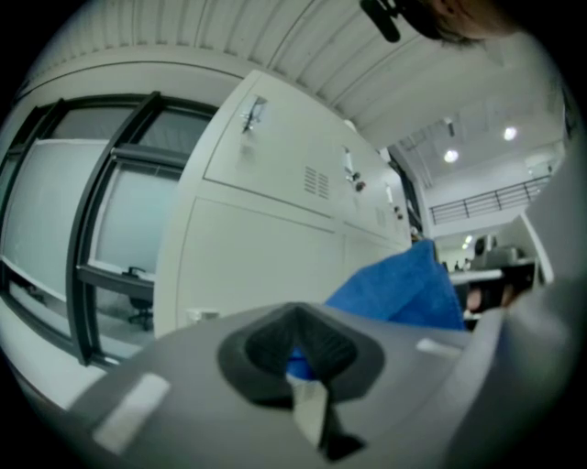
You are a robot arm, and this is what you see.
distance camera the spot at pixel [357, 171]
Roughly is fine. 40 cm
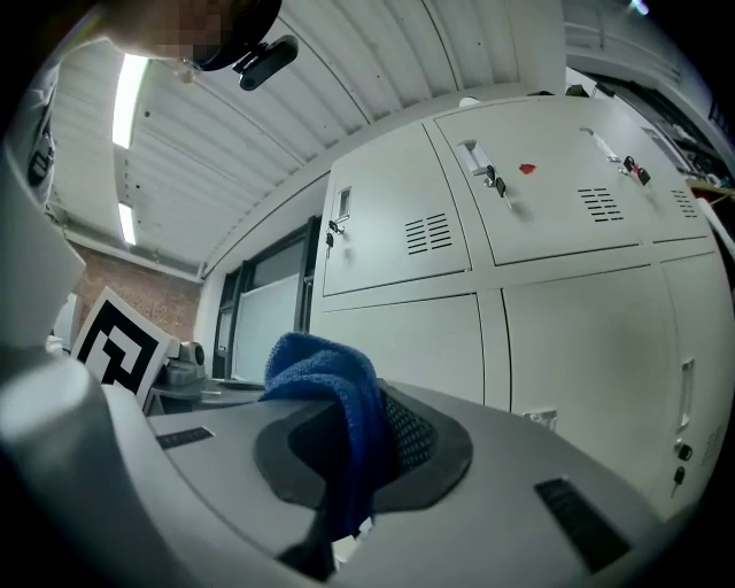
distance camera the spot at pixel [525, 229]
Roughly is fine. 18 cm
